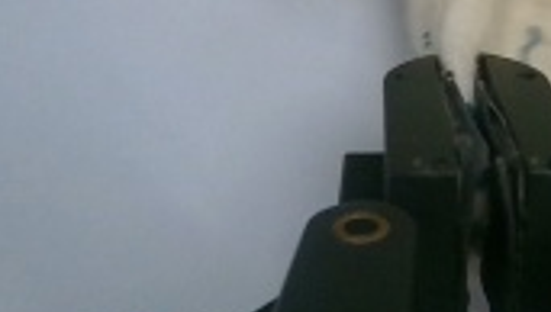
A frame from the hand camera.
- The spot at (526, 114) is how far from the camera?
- ~8.1 centimeters
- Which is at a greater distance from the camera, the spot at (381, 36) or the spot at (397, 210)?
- the spot at (381, 36)
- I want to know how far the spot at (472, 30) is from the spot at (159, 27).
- ~6.6 centimeters
